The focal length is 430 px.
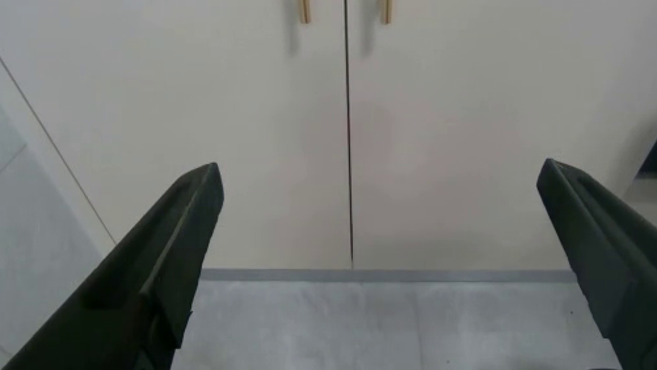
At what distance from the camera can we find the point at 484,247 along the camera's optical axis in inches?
27.63

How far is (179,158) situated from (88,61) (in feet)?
0.515

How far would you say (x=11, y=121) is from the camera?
1.880 ft

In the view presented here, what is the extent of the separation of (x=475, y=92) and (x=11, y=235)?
62.2 centimetres

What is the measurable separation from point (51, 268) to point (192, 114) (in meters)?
0.332

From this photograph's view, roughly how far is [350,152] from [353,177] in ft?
0.145

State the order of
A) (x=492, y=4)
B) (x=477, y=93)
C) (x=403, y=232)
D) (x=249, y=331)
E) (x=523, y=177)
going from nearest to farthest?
(x=492, y=4) < (x=477, y=93) < (x=523, y=177) < (x=403, y=232) < (x=249, y=331)

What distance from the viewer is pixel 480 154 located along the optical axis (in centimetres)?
57.0

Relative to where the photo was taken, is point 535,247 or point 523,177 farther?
point 535,247

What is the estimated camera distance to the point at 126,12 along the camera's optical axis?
0.467 metres

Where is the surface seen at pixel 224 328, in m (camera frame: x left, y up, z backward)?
(0.192, -0.267, -0.799)

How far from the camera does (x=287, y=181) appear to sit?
619 mm

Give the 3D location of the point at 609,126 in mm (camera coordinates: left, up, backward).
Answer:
(-363, 76, -533)

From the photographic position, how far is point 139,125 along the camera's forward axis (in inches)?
22.26

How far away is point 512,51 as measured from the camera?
0.471 m

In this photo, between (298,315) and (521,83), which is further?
(298,315)

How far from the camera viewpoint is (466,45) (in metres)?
0.469

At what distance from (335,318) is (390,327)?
104 mm

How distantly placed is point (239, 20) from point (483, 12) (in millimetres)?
259

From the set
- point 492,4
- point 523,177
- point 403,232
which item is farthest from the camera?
point 403,232

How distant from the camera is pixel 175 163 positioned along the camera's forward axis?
23.83 inches

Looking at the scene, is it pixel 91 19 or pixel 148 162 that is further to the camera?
pixel 148 162

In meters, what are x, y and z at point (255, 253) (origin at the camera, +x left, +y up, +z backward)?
(0.124, -0.117, -0.733)
